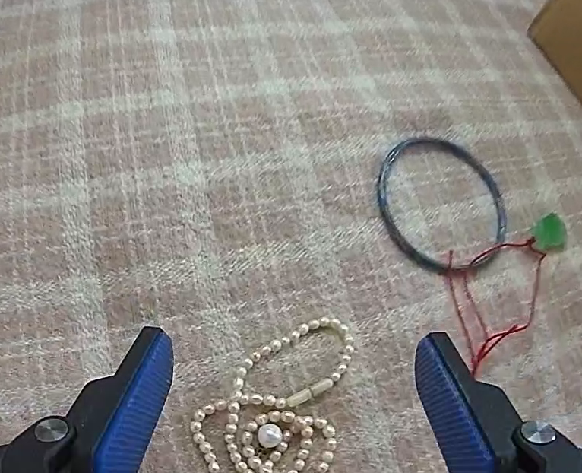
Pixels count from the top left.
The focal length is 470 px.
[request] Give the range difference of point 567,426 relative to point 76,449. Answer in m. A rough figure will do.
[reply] Something like 0.11 m.
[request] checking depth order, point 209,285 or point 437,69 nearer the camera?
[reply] Point 209,285 is closest.
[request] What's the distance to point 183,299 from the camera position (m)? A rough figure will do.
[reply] Maybe 0.17 m.
